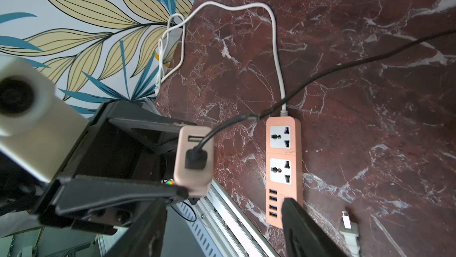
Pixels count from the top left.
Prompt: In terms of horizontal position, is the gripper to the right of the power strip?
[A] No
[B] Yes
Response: [A] No

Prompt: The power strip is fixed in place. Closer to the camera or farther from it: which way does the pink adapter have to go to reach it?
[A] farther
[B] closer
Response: [A] farther

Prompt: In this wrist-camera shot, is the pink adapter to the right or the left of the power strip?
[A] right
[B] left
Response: [B] left

